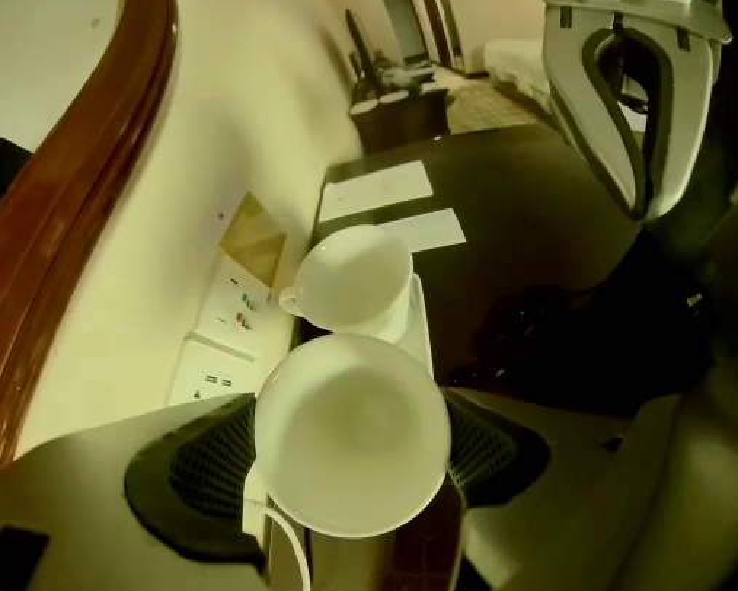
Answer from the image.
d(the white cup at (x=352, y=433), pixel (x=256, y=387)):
6.4 inches
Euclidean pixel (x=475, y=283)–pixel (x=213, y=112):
15.4 inches
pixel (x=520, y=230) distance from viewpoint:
10.6 inches
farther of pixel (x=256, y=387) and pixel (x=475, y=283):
Pixel (x=475, y=283)
